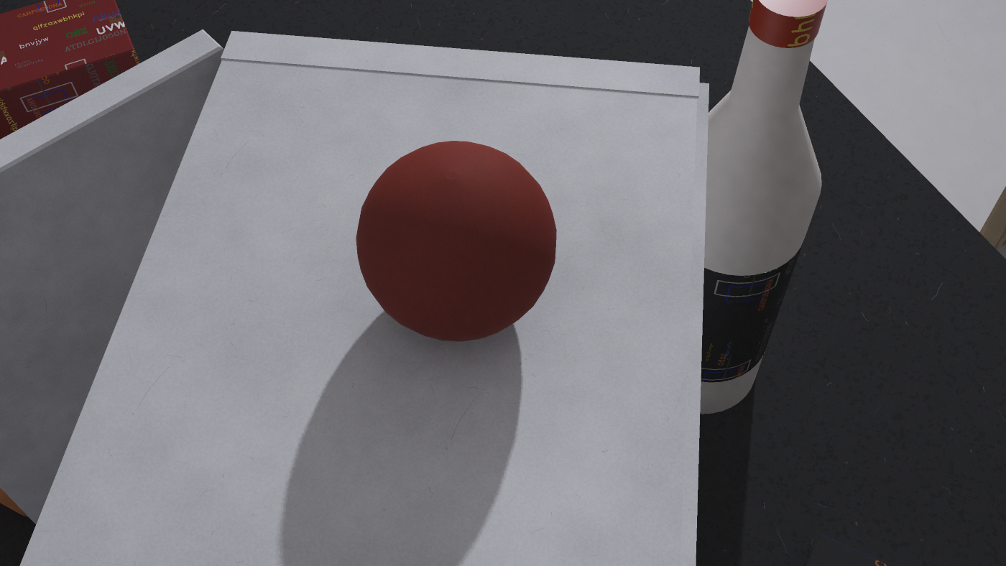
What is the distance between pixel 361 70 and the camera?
38.5cm

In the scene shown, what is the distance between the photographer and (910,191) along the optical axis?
77.3 cm

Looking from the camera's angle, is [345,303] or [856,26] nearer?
[345,303]

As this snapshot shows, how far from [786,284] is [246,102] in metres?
0.33

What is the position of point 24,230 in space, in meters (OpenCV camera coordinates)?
(-0.172, -0.019, 0.384)

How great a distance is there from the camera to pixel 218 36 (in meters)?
0.88

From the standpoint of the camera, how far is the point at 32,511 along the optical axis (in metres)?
0.49

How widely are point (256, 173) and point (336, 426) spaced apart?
10.1 centimetres

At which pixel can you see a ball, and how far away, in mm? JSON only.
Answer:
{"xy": [456, 240], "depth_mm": 276}

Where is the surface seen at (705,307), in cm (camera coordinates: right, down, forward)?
(11.0, 1.3, 57.8)

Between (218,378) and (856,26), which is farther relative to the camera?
(856,26)

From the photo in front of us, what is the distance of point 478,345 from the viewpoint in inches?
12.51

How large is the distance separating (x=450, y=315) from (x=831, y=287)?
19.70 inches

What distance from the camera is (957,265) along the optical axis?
73.4 centimetres

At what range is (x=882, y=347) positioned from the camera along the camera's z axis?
69.8 cm

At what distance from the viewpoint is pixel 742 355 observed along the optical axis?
620mm

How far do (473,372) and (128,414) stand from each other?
10.0 cm

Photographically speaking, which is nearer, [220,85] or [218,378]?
[218,378]
